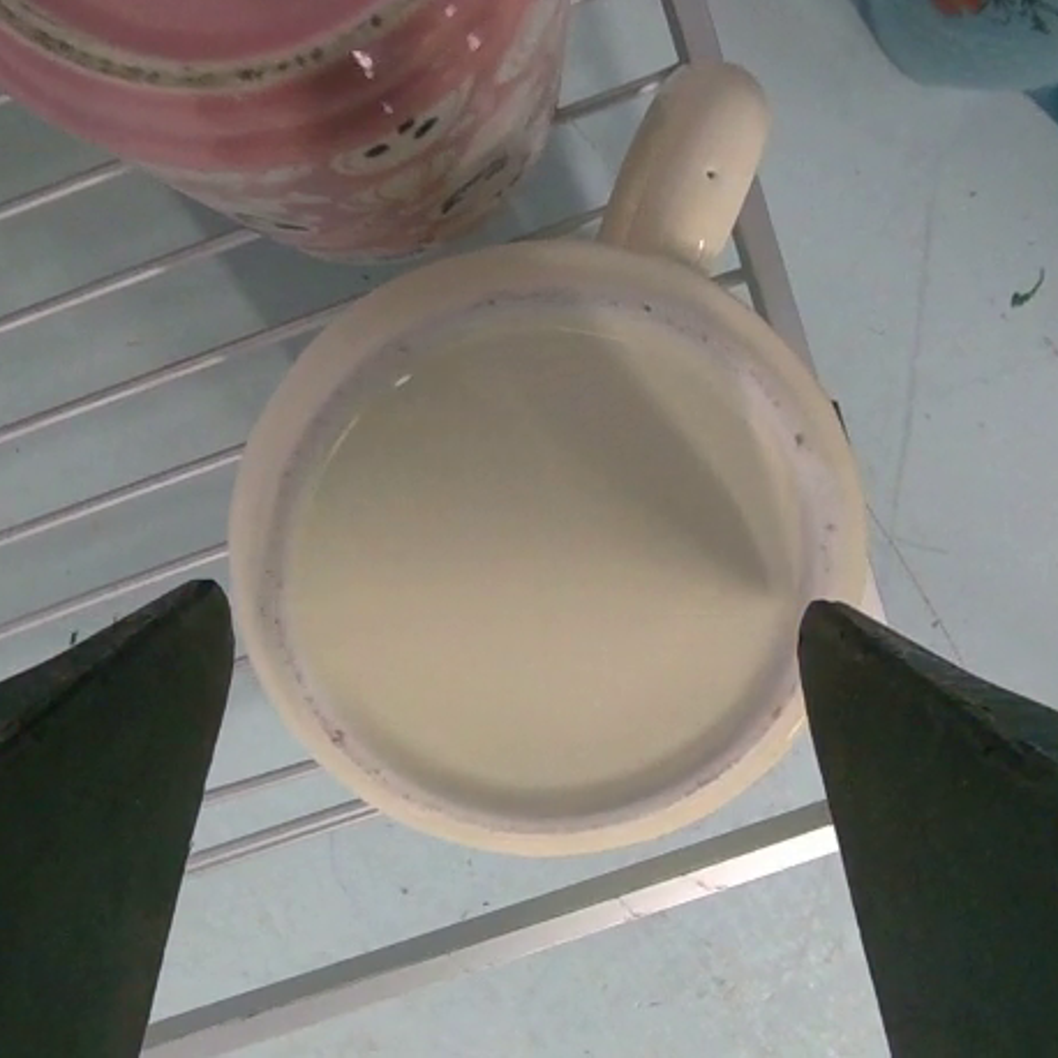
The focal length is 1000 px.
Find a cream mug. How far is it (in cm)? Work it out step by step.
Position in the image: (546, 513)
Opposite edges: (295, 730), (803, 364)
Size in the image = √((803 - 295)² + (730 - 364)²) = 626 px
True size ≈ 9.9 cm
Distance from the camera = focal length · true size / size in the image = 1000 · 9.9 / 626 = 15.8 cm
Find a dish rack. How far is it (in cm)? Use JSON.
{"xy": [84, 324], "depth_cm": 27.2}
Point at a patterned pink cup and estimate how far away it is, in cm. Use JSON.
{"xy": [322, 82], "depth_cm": 11.0}
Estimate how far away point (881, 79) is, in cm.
26.5
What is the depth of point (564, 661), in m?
0.160
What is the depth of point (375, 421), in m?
0.150
